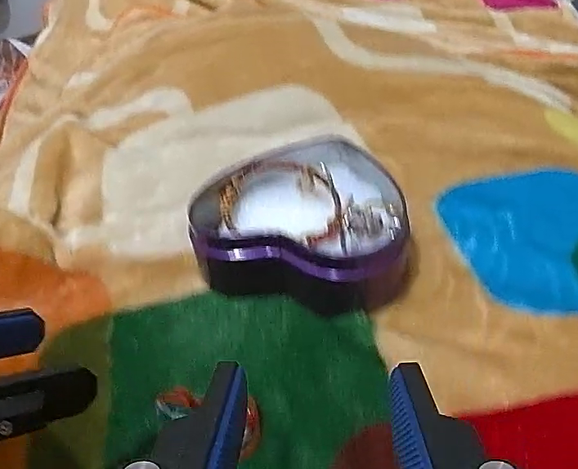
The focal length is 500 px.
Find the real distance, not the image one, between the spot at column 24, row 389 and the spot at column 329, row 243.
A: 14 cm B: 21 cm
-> A: 14 cm
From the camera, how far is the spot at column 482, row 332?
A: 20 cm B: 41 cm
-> A: 20 cm
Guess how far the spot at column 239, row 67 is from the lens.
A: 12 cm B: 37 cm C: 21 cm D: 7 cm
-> B: 37 cm
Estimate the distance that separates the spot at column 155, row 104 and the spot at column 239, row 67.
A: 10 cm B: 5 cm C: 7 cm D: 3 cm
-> C: 7 cm
